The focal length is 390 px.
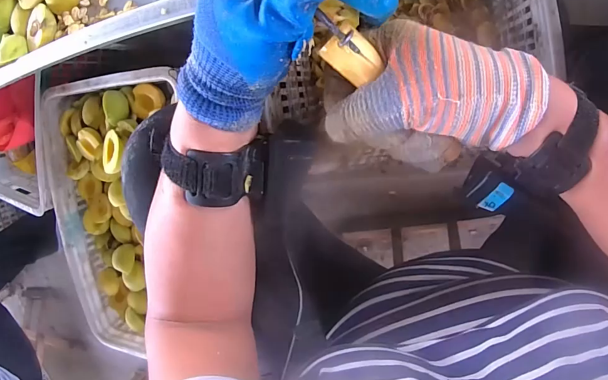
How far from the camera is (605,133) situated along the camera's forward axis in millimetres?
182

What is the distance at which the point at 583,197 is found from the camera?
200 mm

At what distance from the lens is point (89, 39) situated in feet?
1.057

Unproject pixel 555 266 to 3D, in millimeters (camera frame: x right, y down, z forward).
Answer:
(236, 81, 309)

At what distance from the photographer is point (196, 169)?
8.95 inches

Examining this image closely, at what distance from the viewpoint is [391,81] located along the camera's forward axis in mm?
194

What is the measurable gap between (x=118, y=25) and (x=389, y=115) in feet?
0.908

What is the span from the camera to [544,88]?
17.7cm

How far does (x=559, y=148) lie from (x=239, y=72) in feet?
0.619

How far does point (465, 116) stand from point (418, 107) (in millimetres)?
27

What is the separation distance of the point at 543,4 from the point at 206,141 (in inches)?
14.76

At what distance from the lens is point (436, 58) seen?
0.611 ft

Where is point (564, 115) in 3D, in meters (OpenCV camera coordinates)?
(0.152, -0.042, 0.186)

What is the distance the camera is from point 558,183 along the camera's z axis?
20.4cm

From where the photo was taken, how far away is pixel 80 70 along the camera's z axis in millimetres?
635

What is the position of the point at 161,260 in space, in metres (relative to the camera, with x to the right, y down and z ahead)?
(-0.100, 0.050, 0.253)

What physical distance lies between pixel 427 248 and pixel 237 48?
666mm
